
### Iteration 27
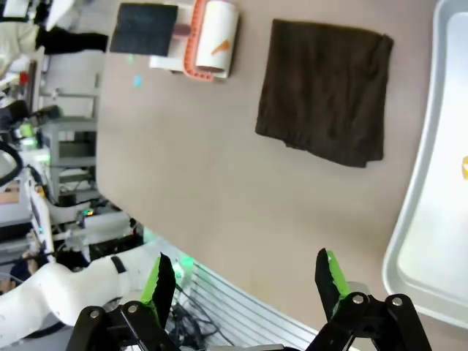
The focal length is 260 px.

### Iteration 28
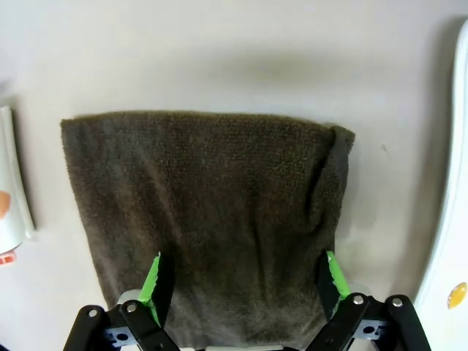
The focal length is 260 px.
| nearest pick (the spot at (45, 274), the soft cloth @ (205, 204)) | the soft cloth @ (205, 204) |

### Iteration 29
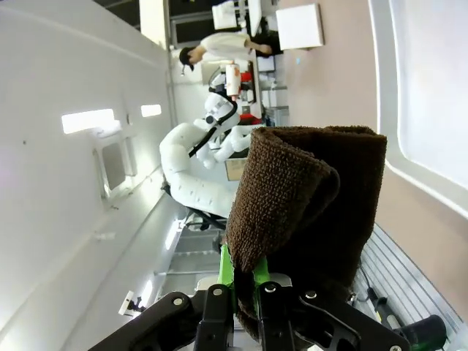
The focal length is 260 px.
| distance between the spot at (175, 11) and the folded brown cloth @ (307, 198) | 647.9 cm |
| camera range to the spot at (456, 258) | 20.6 cm |
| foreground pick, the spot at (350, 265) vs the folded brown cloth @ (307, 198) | the folded brown cloth @ (307, 198) |
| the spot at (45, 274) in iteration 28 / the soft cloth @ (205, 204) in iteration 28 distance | 19.1 cm |

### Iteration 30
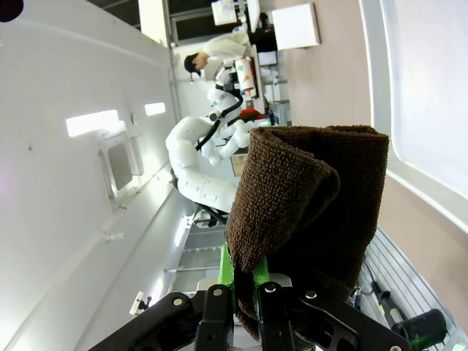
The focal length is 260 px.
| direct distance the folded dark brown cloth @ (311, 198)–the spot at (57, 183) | 235.9 cm |
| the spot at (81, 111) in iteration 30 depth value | 234.0 cm |

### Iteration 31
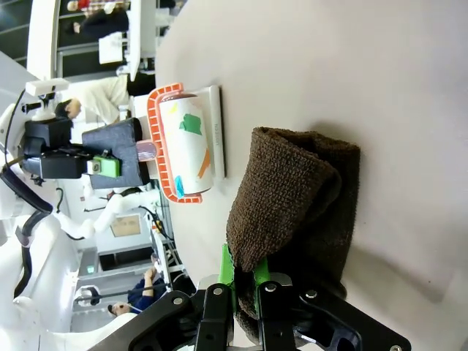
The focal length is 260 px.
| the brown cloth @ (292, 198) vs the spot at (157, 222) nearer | the brown cloth @ (292, 198) |

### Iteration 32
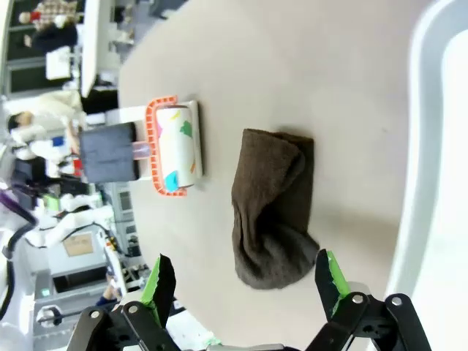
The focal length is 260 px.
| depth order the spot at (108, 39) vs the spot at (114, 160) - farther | the spot at (108, 39) |
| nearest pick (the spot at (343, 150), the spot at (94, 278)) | the spot at (343, 150) |
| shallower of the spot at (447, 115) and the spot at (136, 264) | the spot at (447, 115) |
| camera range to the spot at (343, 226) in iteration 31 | 13.7 cm |
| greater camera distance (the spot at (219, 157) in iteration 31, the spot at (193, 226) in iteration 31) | the spot at (193, 226) in iteration 31 |
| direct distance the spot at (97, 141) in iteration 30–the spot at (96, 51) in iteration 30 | 112.0 cm |
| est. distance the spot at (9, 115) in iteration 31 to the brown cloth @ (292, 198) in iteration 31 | 39.0 cm |
